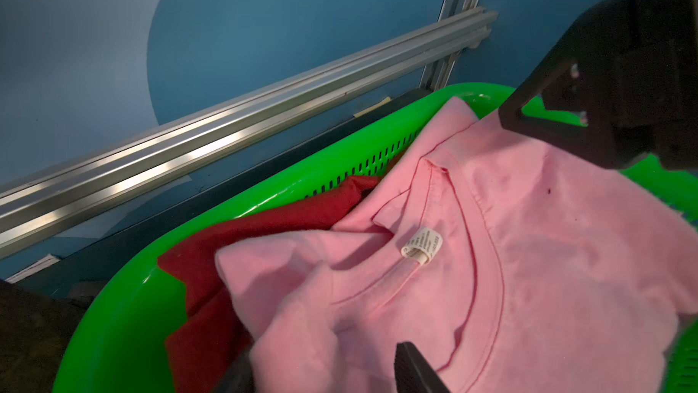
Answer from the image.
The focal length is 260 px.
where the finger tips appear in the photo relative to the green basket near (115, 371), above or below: above
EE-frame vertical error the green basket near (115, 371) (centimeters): down: 3.0
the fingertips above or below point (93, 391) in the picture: above
